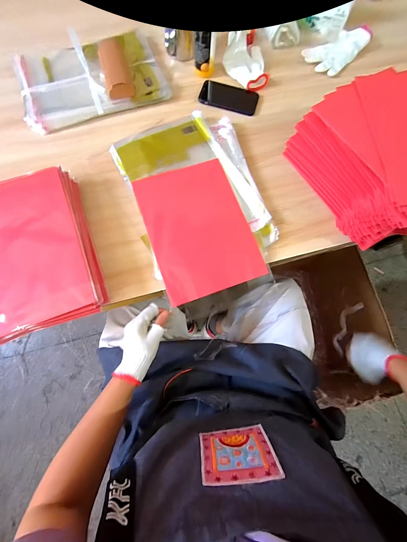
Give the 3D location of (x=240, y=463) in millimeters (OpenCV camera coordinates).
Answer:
(39, 203, 246)

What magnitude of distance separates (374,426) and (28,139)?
1758mm

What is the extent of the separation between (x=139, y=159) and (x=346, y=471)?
63.7 cm

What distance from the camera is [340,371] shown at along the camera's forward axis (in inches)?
42.39

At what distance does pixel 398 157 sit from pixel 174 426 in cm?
58.2

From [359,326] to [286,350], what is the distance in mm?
581

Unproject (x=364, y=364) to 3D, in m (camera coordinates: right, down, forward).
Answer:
(0.381, 0.222, 0.553)

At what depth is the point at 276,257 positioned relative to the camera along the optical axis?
1.629 feet

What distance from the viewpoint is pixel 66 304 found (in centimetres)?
43.8

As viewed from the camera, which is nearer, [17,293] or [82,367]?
[17,293]

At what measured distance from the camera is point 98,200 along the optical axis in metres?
0.516

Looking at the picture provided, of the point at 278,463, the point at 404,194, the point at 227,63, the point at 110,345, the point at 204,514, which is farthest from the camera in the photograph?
the point at 227,63

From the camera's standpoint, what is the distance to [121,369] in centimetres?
40.6

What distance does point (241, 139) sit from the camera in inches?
23.27

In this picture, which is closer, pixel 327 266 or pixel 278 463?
pixel 278 463

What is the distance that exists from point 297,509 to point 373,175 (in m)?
0.498

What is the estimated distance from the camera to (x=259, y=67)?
0.622 m

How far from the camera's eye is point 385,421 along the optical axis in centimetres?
116.3

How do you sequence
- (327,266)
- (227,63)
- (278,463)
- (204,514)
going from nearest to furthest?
(204,514)
(278,463)
(227,63)
(327,266)

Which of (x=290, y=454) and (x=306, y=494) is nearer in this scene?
(x=306, y=494)

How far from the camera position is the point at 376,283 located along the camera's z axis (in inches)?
53.89

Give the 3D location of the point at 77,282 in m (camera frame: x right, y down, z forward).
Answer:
(-0.242, 0.022, 0.451)

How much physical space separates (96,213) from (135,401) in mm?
399
